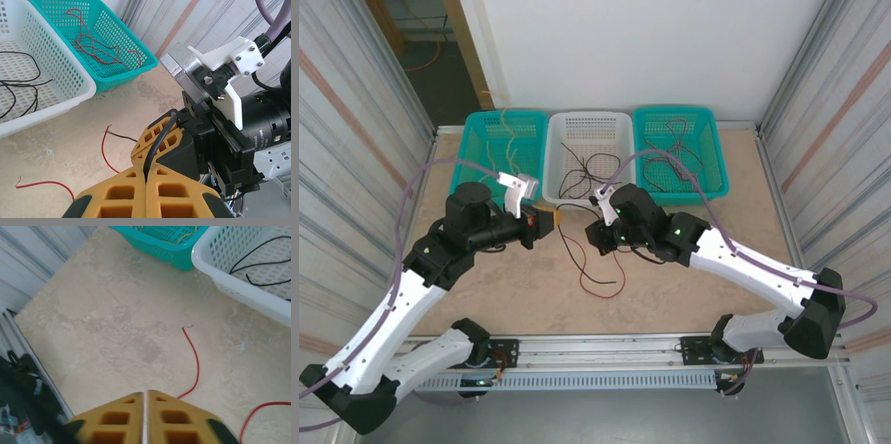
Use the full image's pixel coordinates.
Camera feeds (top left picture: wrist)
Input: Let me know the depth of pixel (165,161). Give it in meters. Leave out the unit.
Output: 0.156
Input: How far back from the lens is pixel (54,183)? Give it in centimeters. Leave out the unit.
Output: 34.1
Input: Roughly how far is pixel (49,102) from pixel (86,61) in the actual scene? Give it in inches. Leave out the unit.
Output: 8.1
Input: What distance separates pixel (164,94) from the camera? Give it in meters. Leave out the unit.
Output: 0.677
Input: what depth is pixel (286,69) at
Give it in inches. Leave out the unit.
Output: 5.7
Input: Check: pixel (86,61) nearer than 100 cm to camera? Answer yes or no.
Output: Yes
